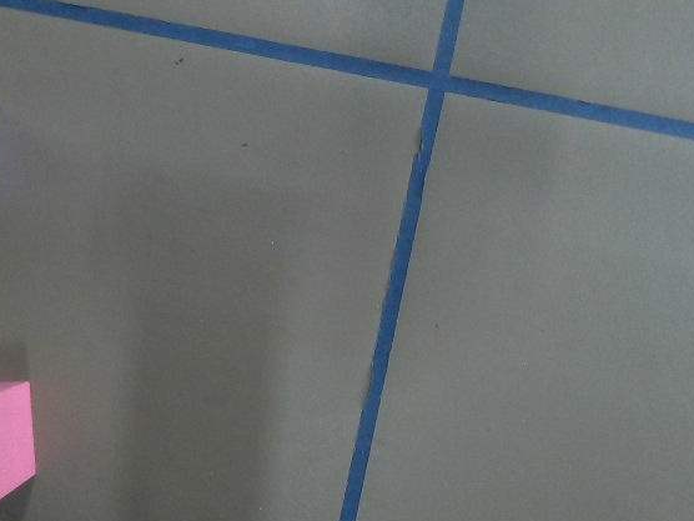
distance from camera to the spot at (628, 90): 0.35 meters
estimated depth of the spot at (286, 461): 0.36 meters
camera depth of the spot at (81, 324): 0.36 meters
